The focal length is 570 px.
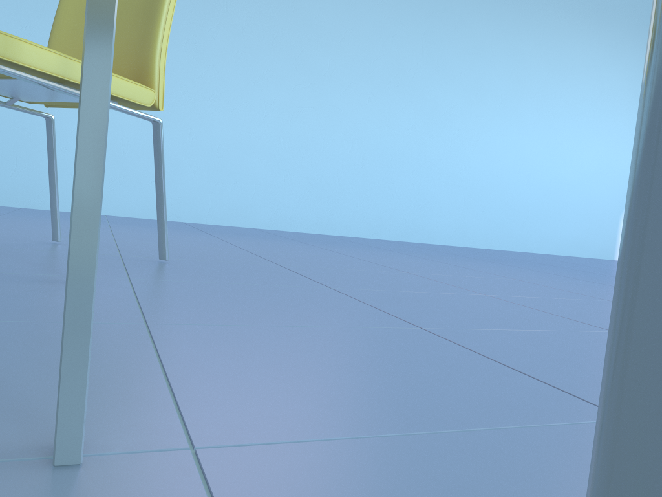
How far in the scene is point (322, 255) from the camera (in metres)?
1.93

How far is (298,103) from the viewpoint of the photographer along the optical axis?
3277 millimetres

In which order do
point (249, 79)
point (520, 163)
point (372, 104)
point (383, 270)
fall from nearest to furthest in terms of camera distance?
point (383, 270) → point (249, 79) → point (372, 104) → point (520, 163)

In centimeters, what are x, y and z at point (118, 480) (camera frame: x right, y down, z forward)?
(-12, 13, 32)

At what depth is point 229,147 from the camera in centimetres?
317

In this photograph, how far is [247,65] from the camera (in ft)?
10.4

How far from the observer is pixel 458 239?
3.71 metres

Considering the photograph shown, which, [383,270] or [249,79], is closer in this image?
[383,270]

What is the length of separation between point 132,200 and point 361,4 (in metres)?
1.72

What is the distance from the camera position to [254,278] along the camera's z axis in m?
1.19

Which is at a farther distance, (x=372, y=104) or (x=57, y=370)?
(x=372, y=104)

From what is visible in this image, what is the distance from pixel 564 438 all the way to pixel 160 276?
0.81m

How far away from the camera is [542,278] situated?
1928 mm

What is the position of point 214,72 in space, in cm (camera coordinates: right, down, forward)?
(-63, -95, 311)

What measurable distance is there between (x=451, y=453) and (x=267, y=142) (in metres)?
2.97

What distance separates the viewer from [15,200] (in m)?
2.85

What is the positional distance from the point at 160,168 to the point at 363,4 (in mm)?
2512

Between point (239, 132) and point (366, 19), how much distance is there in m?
1.02

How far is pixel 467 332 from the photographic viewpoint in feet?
2.78

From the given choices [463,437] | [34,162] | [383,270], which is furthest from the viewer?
[34,162]

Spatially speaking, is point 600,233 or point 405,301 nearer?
point 405,301

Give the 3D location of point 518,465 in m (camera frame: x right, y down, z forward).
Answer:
(0.13, 0.15, 0.39)

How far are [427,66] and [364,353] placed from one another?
10.4 feet
